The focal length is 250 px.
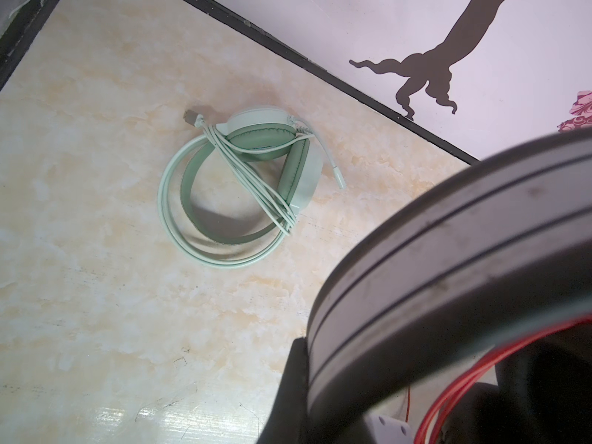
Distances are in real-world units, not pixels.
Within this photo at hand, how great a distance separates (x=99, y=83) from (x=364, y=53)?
0.415 metres

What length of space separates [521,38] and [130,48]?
58.3 centimetres

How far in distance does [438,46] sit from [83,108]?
0.537 meters

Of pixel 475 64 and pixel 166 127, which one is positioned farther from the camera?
pixel 475 64

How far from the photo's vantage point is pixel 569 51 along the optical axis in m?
0.343

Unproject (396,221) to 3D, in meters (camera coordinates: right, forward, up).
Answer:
(0.027, 0.064, 0.000)

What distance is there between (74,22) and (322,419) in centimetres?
50.6

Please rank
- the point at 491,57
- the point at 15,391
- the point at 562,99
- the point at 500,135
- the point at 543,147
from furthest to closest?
the point at 500,135, the point at 562,99, the point at 491,57, the point at 15,391, the point at 543,147

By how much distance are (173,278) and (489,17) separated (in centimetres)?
56.9

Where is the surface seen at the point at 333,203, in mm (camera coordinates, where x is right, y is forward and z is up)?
(69, 437, 31)

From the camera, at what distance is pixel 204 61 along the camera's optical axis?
1.285 ft

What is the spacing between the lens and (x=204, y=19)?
39.9cm

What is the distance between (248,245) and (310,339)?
1.015 feet

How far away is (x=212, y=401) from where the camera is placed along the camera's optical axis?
34.6cm

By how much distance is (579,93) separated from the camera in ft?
1.303

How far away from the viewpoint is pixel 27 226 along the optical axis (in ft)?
1.006

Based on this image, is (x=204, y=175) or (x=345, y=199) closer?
(x=204, y=175)

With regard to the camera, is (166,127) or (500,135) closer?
(166,127)

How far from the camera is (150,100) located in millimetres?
361

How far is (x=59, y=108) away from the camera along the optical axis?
32.8 centimetres

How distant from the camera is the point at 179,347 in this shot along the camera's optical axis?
0.341 metres

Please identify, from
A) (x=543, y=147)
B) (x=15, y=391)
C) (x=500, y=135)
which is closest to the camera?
(x=543, y=147)

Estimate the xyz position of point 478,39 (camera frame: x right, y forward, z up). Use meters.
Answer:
(0.292, 0.366, 0.272)
